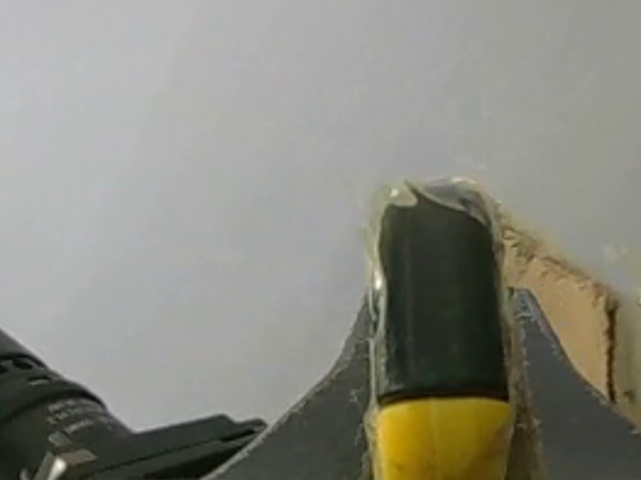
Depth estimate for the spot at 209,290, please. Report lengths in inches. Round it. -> Close to 30 inches.
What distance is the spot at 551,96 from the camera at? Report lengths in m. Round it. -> Looks like 0.73 meters.
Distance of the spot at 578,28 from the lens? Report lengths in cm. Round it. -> Roughly 72 centimeters.
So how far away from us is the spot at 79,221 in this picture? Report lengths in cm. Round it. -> Close to 75 centimeters.
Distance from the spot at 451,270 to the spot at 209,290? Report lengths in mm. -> Estimated: 676 millimeters.
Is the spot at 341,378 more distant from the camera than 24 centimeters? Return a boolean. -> false
